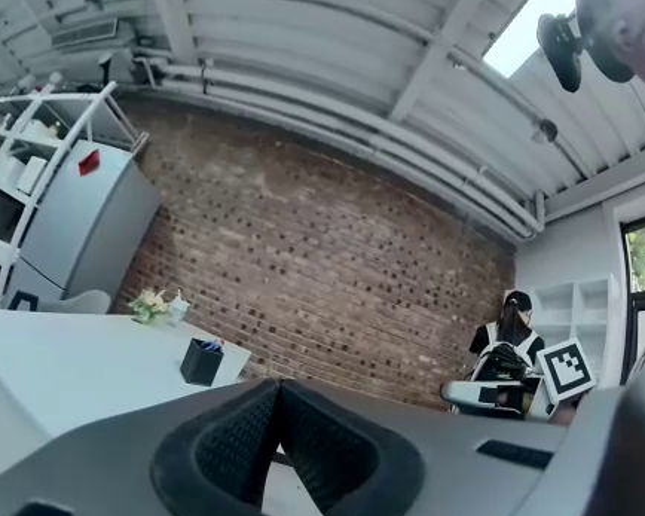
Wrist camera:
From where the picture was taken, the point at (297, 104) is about 1.6 m away.
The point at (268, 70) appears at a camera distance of 1.7 m.
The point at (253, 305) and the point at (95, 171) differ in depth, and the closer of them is the point at (95, 171).
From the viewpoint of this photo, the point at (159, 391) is 0.4 m away.
